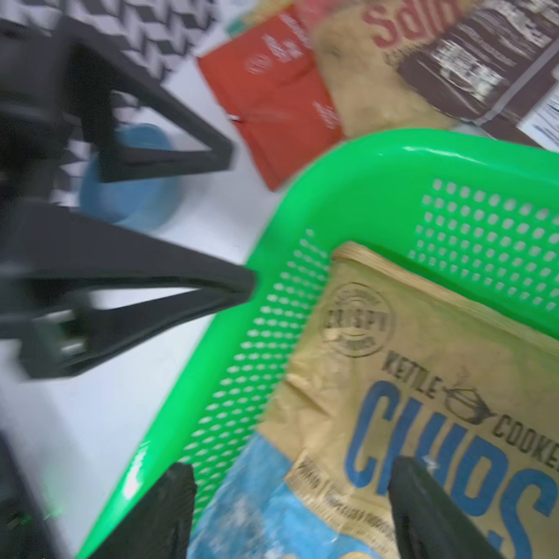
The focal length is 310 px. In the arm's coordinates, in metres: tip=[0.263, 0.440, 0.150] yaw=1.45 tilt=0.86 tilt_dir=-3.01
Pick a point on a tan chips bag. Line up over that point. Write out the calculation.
Tan chips bag: pixel (554, 443)
Where the gripper would land: (325, 448)
Gap right in the image ≈ 0.116 m
Gap up in the image ≈ 0.005 m
Image right, in the arm's axes = (cos(yaw), sin(yaw)) = (cos(1.45), sin(1.45)) = (0.121, 0.993)
Image up, in the arm's axes = (-sin(yaw), cos(yaw)) = (-0.993, 0.121)
Move = gap right × image right + gap up × image up = 0.116 × (0.121, 0.993) + 0.005 × (-0.993, 0.121) = (0.009, 0.116) m
Goal = tip + move = (0.263, 0.440) + (0.009, 0.116) = (0.272, 0.556) m
Distance to move = √(0.009² + 0.116²) = 0.116 m
Lined up already (within 0.02 m)? 0.116 ≥ 0.02, so no
